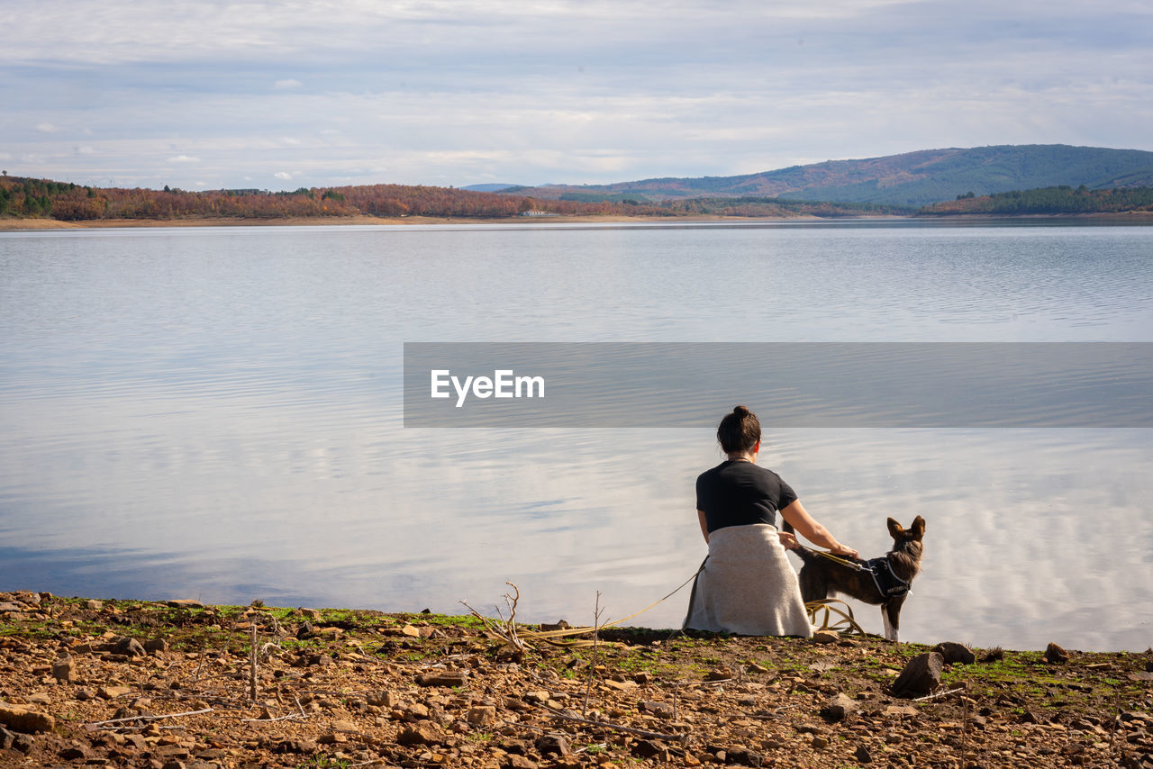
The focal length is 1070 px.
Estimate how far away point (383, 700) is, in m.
4.28
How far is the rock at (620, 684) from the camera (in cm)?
468.4
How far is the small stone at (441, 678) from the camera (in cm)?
461.3
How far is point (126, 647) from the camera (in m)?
4.90
